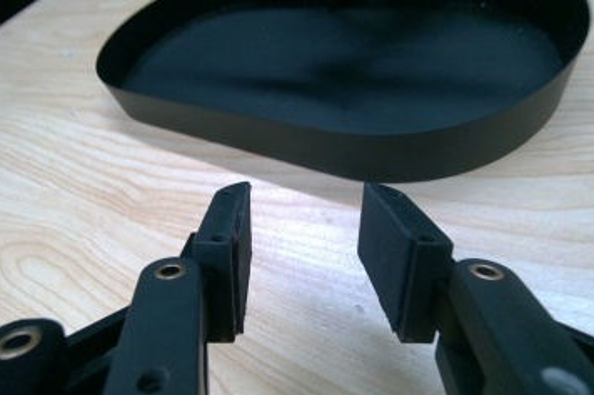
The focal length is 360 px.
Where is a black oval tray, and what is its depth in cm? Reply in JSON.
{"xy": [371, 90], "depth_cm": 19.8}
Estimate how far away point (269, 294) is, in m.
0.145
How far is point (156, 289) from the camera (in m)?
0.064
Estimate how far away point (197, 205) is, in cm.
18.5
